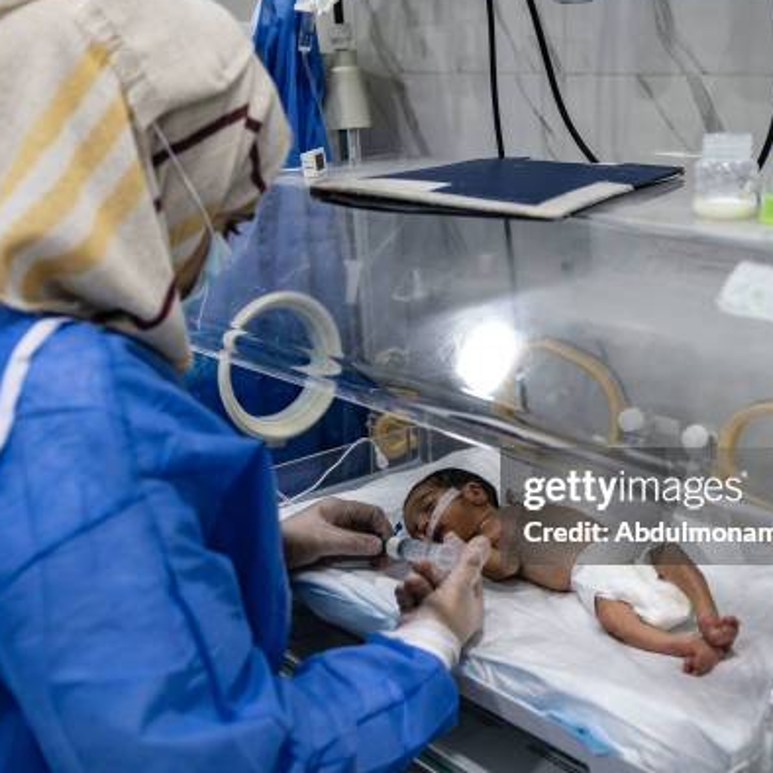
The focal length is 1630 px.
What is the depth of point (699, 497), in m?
1.398
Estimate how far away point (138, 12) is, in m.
1.202
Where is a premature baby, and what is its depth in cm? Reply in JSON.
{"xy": [581, 569], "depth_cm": 156.4}
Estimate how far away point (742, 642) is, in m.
1.429
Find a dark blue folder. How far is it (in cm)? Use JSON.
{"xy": [497, 185], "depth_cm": 161.0}
